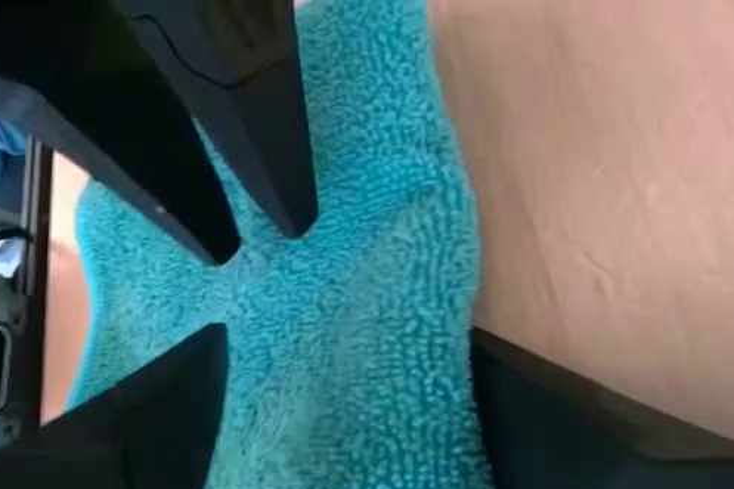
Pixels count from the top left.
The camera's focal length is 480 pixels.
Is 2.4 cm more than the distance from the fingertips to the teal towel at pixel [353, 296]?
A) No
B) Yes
B
